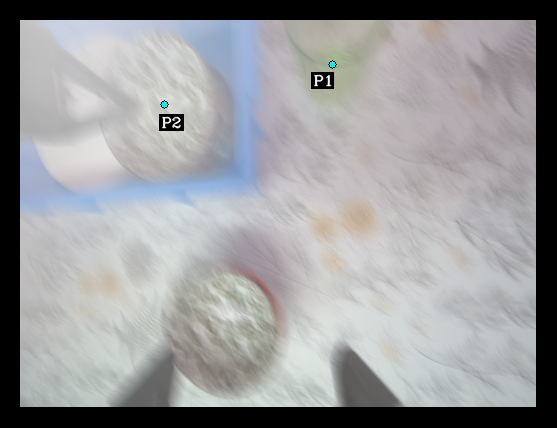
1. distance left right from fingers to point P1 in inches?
2.7 inches to the right
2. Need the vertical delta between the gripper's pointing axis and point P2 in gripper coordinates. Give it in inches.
3.2 inches up
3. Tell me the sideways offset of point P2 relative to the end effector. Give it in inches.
3.8 inches to the left
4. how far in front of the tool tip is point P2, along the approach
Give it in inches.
8.8 inches
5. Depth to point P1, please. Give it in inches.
8.0 inches
